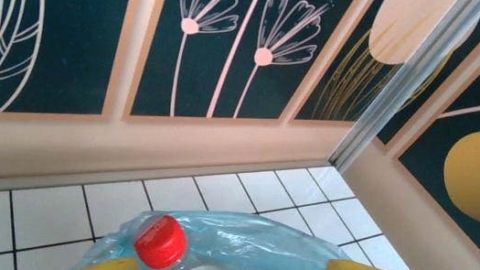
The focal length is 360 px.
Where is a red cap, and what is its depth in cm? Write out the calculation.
Pixel: (162, 243)
Edges: (137, 253), (183, 230)
Size in the image = √((183 − 137)² + (253 − 230)²) = 51 px
Actual size ≈ 3.0 cm
Depth = focal length × actual size / size in the image = 360 × 3.0 / 51 = 21.2 cm
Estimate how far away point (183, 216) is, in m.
0.25
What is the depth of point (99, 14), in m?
0.43
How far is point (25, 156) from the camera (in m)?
0.54
